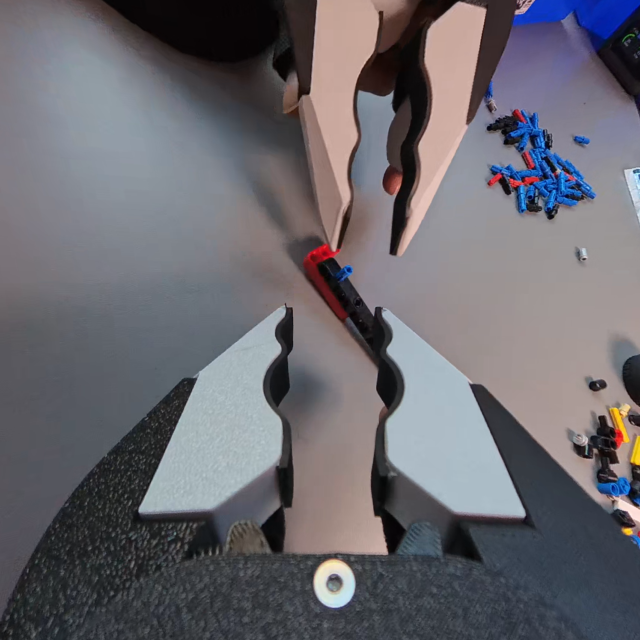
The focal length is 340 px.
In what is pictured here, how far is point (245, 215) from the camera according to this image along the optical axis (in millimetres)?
193

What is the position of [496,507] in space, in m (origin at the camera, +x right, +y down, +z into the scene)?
(0.033, 0.035, 0.059)

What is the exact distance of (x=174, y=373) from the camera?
0.505ft

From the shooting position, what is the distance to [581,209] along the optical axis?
30.1cm

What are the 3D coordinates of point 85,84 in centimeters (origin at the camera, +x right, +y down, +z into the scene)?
(-11.8, -11.9, 19.2)

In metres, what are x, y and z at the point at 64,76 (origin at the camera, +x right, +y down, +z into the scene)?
(-0.126, -0.120, 0.189)

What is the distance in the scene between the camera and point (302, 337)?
7.02 inches

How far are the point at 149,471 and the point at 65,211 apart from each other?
0.484 feet

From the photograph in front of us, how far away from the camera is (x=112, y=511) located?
0.06m

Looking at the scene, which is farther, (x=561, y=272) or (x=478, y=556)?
(x=561, y=272)

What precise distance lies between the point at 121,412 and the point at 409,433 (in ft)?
0.40

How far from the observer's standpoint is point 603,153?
1.138ft

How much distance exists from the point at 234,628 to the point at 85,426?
0.12 metres

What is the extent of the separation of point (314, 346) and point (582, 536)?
0.14 m

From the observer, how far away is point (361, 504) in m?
0.16

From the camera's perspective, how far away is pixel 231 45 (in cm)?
22.2

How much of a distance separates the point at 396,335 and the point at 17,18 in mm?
248

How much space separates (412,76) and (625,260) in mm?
274

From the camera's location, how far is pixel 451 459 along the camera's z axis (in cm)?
6.9
